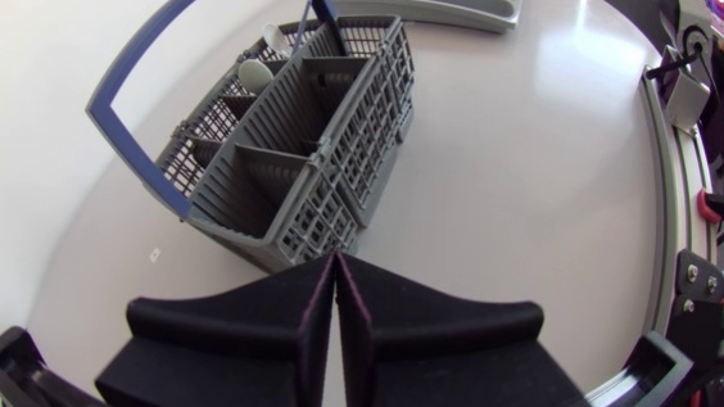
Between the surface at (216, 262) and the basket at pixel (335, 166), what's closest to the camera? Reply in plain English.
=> For the surface at (216, 262) versus the basket at pixel (335, 166), closer to the camera is the basket at pixel (335, 166).
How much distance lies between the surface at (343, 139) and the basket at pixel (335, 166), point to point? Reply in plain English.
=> The 3D distance between the surface at (343, 139) and the basket at pixel (335, 166) comes to 0.7 inches.
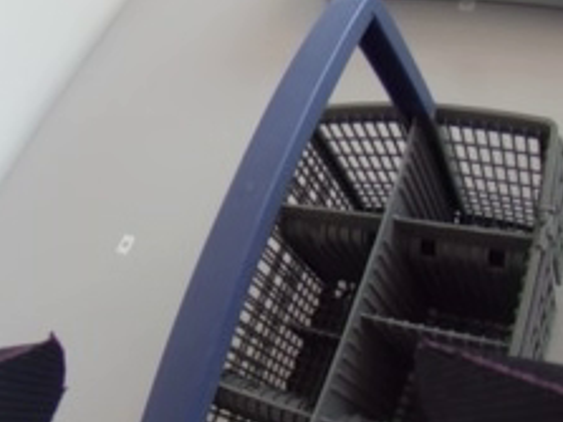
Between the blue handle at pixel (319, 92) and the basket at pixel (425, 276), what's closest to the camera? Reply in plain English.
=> For the blue handle at pixel (319, 92) versus the basket at pixel (425, 276), closer to the camera is the blue handle.
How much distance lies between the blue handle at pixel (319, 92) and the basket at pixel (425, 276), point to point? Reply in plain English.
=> The 3D distance between the blue handle at pixel (319, 92) and the basket at pixel (425, 276) comes to 5.7 inches.
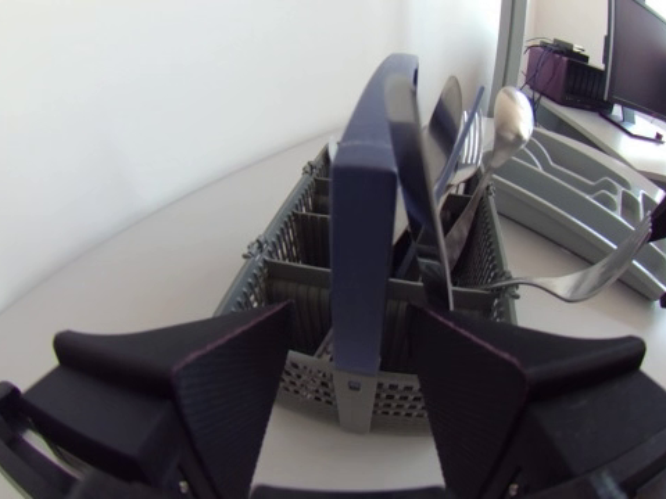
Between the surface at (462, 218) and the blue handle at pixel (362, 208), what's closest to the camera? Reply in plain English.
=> For the surface at (462, 218) versus the blue handle at pixel (362, 208), closer to the camera is the blue handle at pixel (362, 208).
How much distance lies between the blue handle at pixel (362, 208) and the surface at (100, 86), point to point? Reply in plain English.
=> The 3D distance between the blue handle at pixel (362, 208) and the surface at (100, 86) comes to 17.2 inches.
